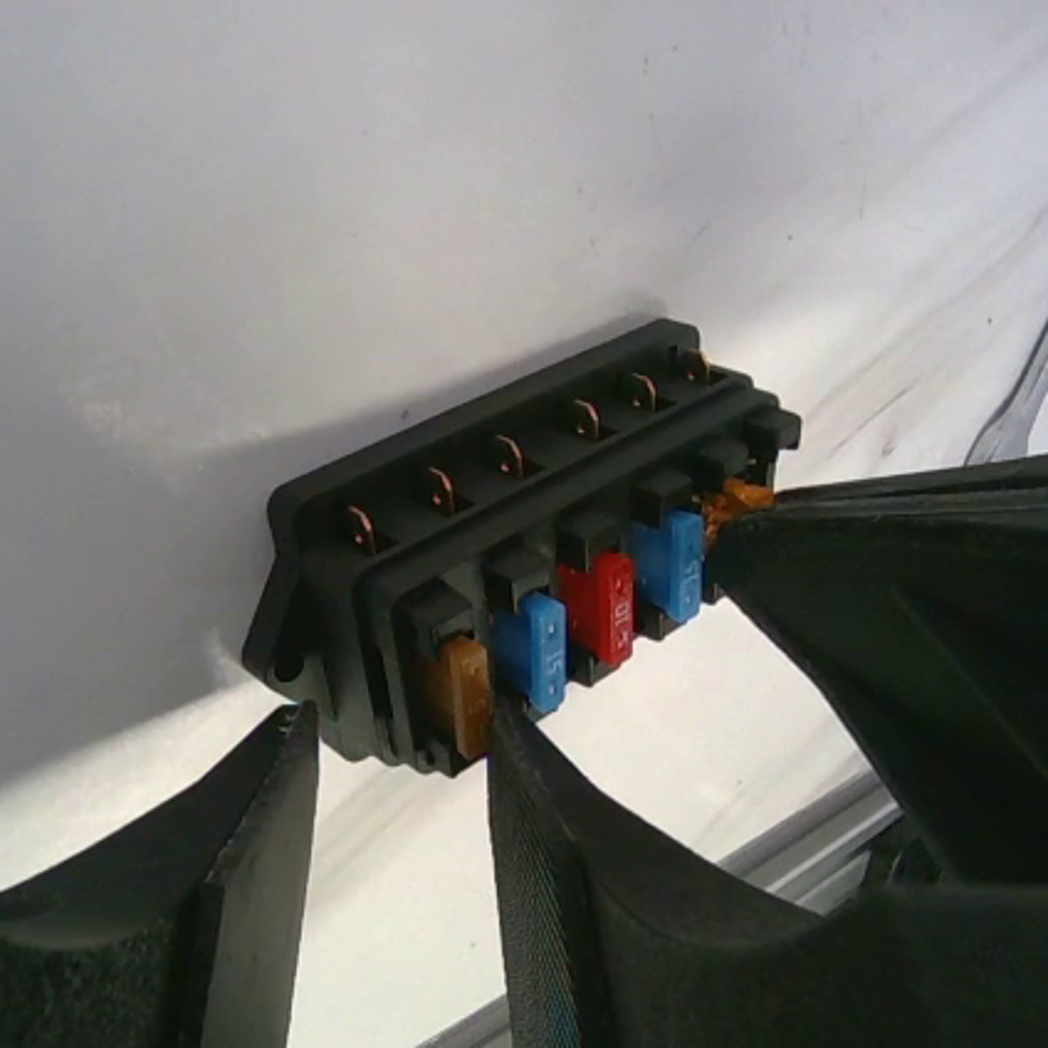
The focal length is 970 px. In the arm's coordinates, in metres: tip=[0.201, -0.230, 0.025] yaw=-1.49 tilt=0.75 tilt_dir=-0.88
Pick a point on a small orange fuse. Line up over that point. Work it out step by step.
Small orange fuse: at (458, 693)
Where the gripper would land: (357, 711)
Offset right in the image ≈ 0.009 m
Offset up in the image ≈ 0.007 m
Image right, in the arm's axes = (cos(yaw), sin(yaw)) = (cos(-1.49), sin(-1.49)) = (0.081, -0.997)
Image up, in the arm's axes = (-sin(yaw), cos(yaw)) = (0.997, 0.081)
Move = offset right × image right + offset up × image up = 0.009 × (0.081, -0.997) + 0.007 × (0.997, 0.081) = (0.008, -0.008) m
Goal = tip + move = (0.201, -0.230) + (0.008, -0.008) = (0.209, -0.238) m
Length of the move = √(0.008² + (-0.008)²) = 0.011 m
Lined up before moving (within 0.02 m)? 0.011 < 0.02, so yes
